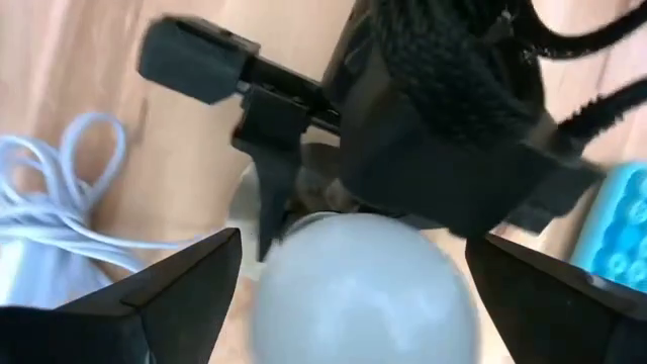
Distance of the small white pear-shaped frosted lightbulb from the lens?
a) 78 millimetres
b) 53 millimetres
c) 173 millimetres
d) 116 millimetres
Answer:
a
